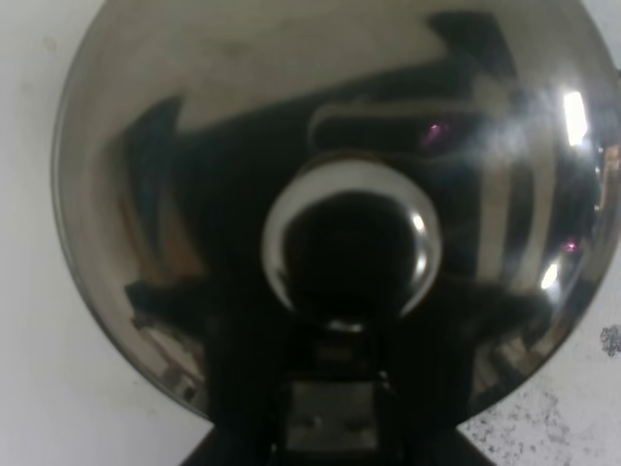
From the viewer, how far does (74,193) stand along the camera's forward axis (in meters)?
0.17

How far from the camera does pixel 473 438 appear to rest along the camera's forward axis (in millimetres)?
179

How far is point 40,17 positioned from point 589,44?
0.15m

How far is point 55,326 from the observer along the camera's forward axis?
186mm

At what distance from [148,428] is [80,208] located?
7.3cm

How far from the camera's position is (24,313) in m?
0.19

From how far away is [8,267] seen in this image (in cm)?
18.4

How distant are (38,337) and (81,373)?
0.057 ft

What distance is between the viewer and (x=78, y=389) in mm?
189

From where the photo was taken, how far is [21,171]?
0.586ft

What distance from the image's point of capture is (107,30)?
0.544 feet

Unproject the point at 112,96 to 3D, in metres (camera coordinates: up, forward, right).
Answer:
(0.039, 0.166, -0.057)

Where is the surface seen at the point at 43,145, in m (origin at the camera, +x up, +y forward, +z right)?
(0.027, 0.176, -0.081)

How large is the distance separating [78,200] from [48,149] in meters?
0.02

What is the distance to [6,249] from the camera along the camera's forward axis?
0.602 ft

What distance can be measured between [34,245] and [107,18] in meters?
0.07

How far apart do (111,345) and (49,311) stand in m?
0.02

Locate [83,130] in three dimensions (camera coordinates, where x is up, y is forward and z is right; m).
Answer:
(0.030, 0.169, -0.066)
